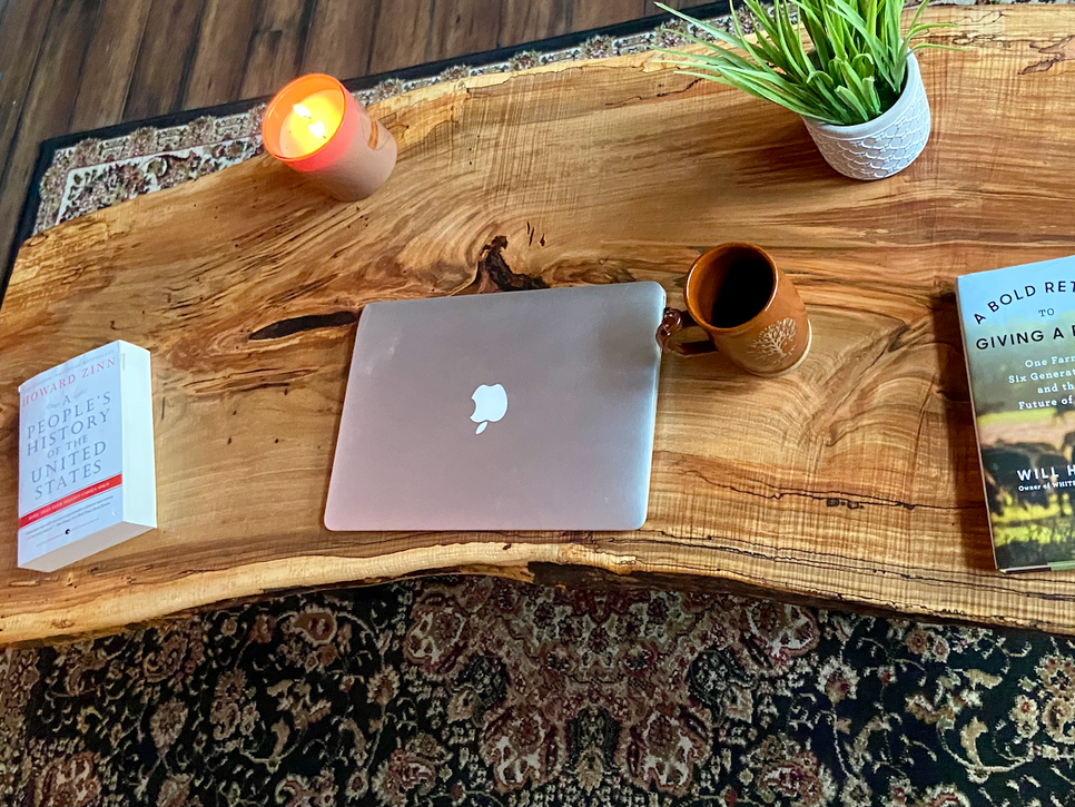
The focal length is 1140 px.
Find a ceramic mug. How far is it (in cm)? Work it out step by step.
Location: (740, 312)
Endpoints: (687, 291), (809, 340)
Size in the image = sqrt((809 - 687)^2 + (340 - 291)^2) = 131 px
Actual size: about 10.8 cm
Distance = focal length * actual size / size in the image = 1140 * 10.8 / 131 = 94.0 cm
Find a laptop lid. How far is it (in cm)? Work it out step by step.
Location: (502, 413)
Endpoints: (337, 452), (657, 374)
Size in the image = sqrt((657 - 337)^2 + (452 - 374)^2) = 329 px
Actual size: about 29.6 cm
Distance = focal length * actual size / size in the image = 1140 * 29.6 / 329 = 102.6 cm
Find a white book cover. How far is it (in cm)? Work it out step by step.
Location: (86, 456)
Endpoints: (60, 568), (111, 342)
Size in the image = sqrt((111 - 60)^2 + (568 - 342)^2) = 232 px
Actual size: about 22.9 cm
Distance = focal length * actual size / size in the image = 1140 * 22.9 / 232 = 112.5 cm
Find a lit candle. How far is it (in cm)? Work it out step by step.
Location: (328, 136)
Endpoints: (275, 96), (384, 180)
Size in the image = sqrt((384 - 275)^2 + (180 - 96)^2) = 138 px
Actual size: about 13.9 cm
Distance = focal length * actual size / size in the image = 1140 * 13.9 / 138 = 114.8 cm
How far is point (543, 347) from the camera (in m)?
1.042
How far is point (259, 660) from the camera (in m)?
1.504
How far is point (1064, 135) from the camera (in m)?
0.993
